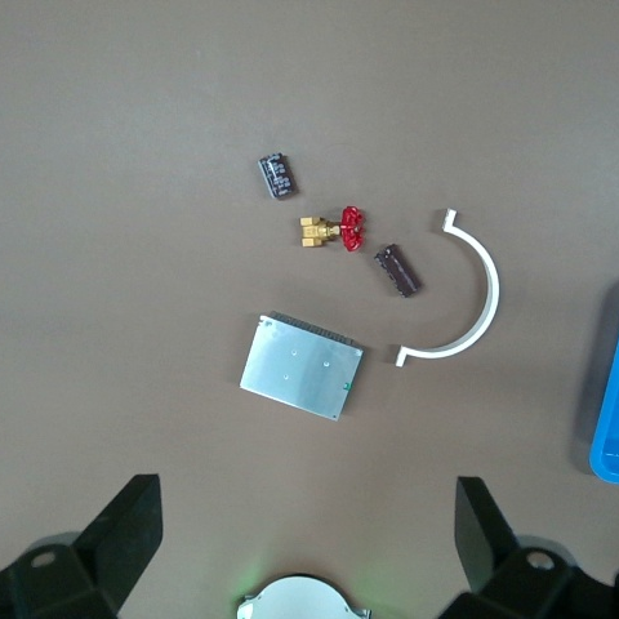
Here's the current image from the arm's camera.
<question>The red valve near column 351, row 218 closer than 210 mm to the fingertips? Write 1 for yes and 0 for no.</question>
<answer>0</answer>
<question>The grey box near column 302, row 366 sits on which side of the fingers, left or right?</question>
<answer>left</answer>
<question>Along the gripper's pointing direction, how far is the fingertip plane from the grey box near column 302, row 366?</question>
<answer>44.6 cm</answer>
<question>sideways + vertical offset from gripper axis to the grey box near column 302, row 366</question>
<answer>left 3.6 cm, then down 4.0 cm</answer>
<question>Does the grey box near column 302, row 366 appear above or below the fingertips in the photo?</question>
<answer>above</answer>
